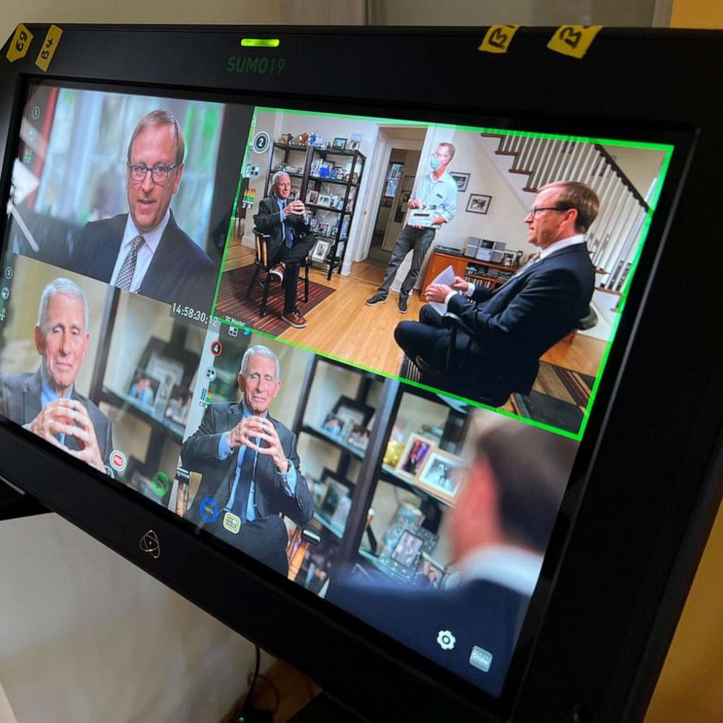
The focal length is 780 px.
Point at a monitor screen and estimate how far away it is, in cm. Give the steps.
Location: (325, 336)
Opposite edges: (4, 229), (592, 429)
Size in the image = √((592 - 4)² + (429 - 229)²) = 621 px
Actual size ≈ 33.1 cm
Distance = focal length × actual size / size in the image = 780 × 33.1 / 621 = 41.6 cm
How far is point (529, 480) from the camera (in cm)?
35.6
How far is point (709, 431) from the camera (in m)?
0.316
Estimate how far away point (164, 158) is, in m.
0.469
